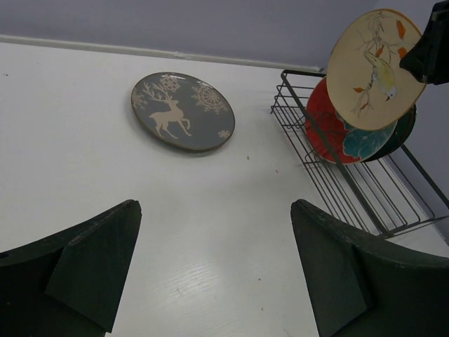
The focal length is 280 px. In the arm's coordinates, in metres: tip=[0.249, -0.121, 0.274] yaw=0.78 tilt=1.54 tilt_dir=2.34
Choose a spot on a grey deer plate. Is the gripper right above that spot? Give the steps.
Grey deer plate: pixel (178, 107)
Spot straight below the gripper: (145, 303)
Offset right in the image: about 0.001 m
Offset up in the image: about 0.368 m
Image right, in the arm's axes = (cos(yaw), sin(yaw)) = (cos(0.78), sin(0.78)) = (0.711, 0.703)
Image up, in the arm's axes = (-sin(yaw), cos(yaw)) = (-0.703, 0.711)
Move = offset right * image right + offset up * image up = 0.001 * (0.711, 0.703) + 0.368 * (-0.703, 0.711) = (-0.258, 0.262) m
Goal = tip + move = (0.249, -0.121) + (-0.258, 0.262) = (-0.009, 0.141) m
Distance to move = sqrt((-0.258)^2 + 0.262^2) = 0.368 m
Lined up (within 0.02 m)? 0.368 >= 0.02, so no
